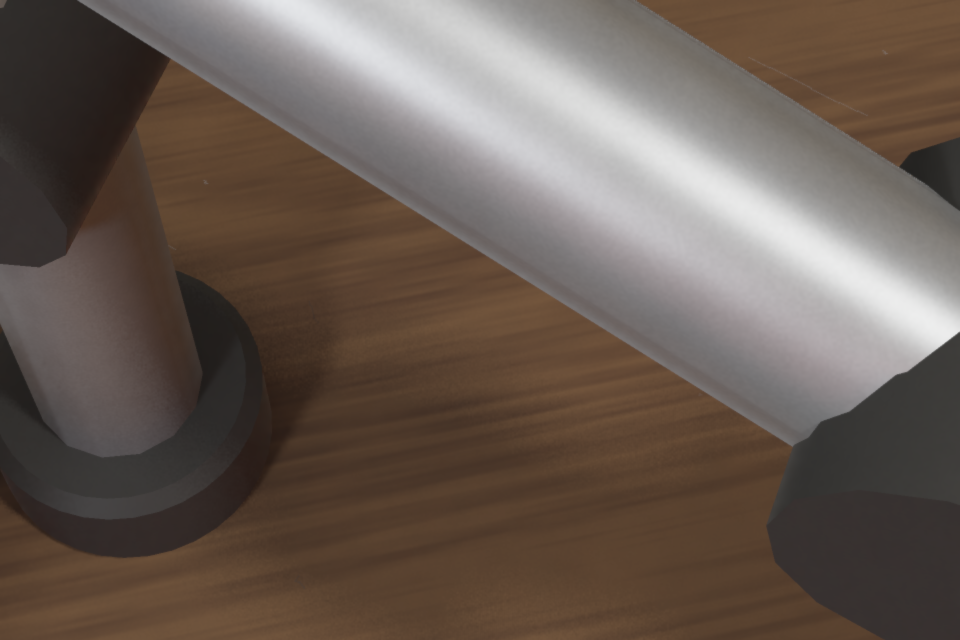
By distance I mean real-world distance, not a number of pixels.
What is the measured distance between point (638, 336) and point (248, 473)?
271mm

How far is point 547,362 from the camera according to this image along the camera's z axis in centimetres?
59.4

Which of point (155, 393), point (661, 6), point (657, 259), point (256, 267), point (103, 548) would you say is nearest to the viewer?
point (657, 259)

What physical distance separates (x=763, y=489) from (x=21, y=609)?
0.658ft

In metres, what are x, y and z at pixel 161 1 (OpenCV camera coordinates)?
(-0.044, -0.044, 0.297)

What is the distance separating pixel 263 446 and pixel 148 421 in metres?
0.04

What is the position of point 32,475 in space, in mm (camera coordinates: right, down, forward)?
(-114, 40, 541)

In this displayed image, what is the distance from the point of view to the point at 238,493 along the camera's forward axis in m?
0.56

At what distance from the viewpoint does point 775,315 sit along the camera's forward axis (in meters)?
0.30

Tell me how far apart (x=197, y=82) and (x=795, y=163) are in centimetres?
36.7

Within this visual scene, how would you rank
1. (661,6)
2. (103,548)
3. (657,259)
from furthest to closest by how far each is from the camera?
(661,6)
(103,548)
(657,259)

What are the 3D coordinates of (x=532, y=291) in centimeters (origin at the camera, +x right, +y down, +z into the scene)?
(1.5, -0.8, 60.4)

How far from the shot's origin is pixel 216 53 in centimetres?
30.0

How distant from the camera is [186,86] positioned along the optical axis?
63.7 cm

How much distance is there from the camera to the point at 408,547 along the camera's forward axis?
1.866ft

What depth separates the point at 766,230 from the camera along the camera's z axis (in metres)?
0.29

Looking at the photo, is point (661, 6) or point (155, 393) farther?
point (661, 6)

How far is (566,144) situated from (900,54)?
1.218ft

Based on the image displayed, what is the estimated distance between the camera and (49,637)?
0.56 m

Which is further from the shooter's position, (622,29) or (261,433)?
(261,433)

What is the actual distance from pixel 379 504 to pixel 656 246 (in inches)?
11.42

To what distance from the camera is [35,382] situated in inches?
20.35
